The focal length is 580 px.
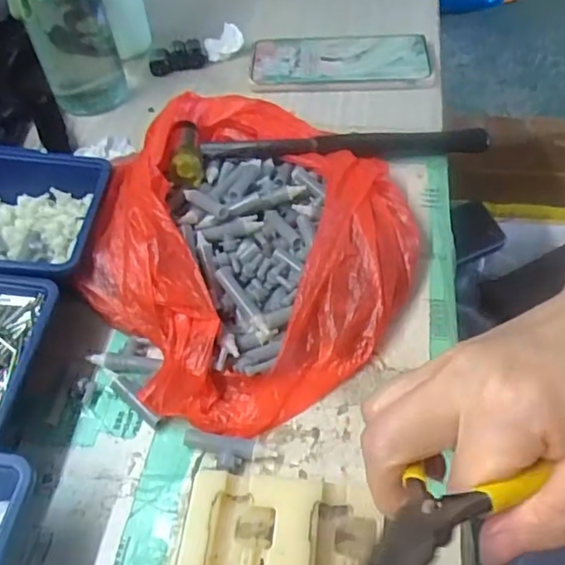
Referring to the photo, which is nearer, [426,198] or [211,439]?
[211,439]

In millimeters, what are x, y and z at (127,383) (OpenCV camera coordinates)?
(-87, 57, 323)

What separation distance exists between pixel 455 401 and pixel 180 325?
173 millimetres

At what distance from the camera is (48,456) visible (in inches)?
12.14

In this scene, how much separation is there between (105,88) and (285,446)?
375mm

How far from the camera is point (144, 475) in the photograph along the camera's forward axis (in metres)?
0.298

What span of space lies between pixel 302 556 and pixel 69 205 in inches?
11.13

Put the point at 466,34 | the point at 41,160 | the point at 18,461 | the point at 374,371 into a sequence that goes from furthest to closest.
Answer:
1. the point at 466,34
2. the point at 41,160
3. the point at 374,371
4. the point at 18,461

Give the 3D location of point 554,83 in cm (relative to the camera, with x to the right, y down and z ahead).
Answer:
(79.5, -58.2, 168.9)

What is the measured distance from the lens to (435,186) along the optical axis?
0.426 meters

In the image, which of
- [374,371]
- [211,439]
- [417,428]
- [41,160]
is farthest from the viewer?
[41,160]

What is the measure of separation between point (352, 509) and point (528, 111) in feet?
5.475

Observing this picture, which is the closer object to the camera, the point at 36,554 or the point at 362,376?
the point at 36,554

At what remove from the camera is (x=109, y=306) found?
1.125ft

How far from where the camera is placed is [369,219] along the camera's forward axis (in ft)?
1.190

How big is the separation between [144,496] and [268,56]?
0.399 meters

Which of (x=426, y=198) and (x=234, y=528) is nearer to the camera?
(x=234, y=528)

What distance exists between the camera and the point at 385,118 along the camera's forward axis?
53.3 centimetres

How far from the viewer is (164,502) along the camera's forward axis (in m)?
0.286

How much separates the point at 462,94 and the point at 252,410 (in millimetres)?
1538

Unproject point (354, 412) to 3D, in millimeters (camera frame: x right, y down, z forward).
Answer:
(39, 71, 316)

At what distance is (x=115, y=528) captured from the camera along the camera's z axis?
282 mm

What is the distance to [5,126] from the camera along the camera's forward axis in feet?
1.555
